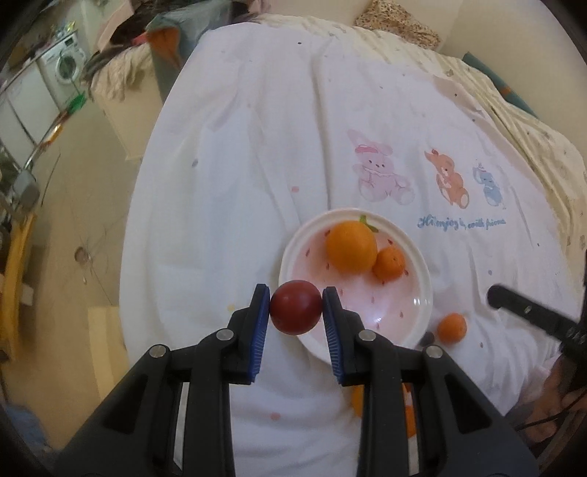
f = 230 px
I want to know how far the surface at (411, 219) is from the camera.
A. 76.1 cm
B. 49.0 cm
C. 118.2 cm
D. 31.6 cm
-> D. 31.6 cm
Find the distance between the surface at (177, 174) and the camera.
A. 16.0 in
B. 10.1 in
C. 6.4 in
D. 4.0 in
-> B. 10.1 in
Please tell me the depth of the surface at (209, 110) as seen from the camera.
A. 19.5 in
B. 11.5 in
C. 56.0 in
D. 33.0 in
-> B. 11.5 in
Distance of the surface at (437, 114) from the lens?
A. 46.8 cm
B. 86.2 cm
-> A. 46.8 cm
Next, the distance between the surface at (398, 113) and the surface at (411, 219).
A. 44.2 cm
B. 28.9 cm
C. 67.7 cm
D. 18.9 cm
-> B. 28.9 cm
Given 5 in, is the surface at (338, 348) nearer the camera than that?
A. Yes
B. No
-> A. Yes
